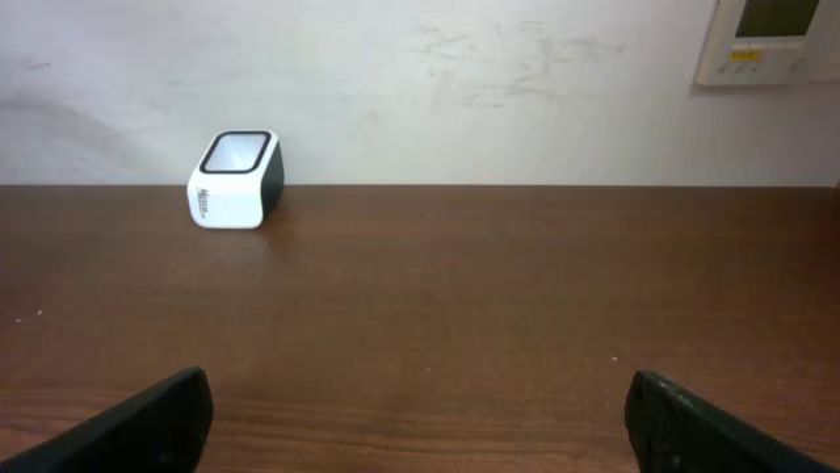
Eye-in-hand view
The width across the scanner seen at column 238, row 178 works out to 12 cm.
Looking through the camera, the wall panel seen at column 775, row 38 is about 50 cm away.
